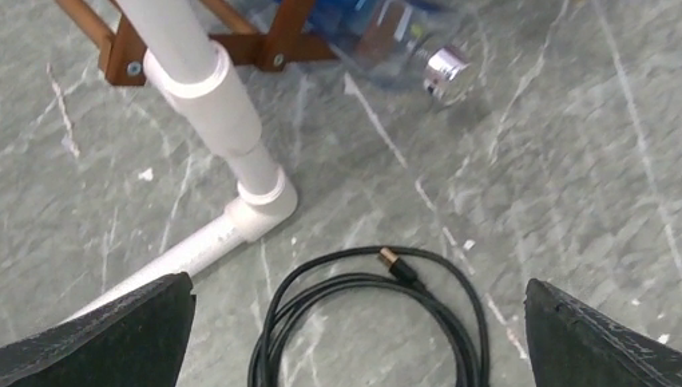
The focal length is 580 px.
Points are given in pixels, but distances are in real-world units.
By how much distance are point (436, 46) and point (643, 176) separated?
0.595 feet

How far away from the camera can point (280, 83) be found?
0.488m

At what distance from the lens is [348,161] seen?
0.450 meters

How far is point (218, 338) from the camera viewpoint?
411 millimetres

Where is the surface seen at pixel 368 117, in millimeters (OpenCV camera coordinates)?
(23, -60, 463)

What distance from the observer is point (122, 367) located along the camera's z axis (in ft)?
0.364

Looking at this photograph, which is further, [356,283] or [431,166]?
[431,166]

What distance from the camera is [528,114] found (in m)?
0.441

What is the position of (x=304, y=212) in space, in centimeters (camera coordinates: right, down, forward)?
(-2.7, 1.5, 43.9)

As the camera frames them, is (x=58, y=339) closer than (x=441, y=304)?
Yes

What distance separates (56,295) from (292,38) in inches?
10.26

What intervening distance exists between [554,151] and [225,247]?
0.252 meters

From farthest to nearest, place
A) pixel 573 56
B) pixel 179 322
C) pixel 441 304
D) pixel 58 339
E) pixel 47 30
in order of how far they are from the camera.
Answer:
pixel 47 30
pixel 573 56
pixel 441 304
pixel 179 322
pixel 58 339

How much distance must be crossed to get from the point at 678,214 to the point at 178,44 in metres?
0.346

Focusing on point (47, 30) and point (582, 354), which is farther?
point (47, 30)

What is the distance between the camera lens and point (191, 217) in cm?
45.2

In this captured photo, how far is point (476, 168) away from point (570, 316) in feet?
1.072

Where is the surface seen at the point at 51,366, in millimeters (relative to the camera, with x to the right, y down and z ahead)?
(-43, 26, 88)

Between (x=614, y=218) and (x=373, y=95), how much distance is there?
0.206 meters

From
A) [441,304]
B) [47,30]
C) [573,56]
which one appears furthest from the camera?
[47,30]

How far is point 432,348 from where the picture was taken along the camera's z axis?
382mm

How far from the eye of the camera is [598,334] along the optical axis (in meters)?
0.099

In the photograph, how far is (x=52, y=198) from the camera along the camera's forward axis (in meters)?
0.478
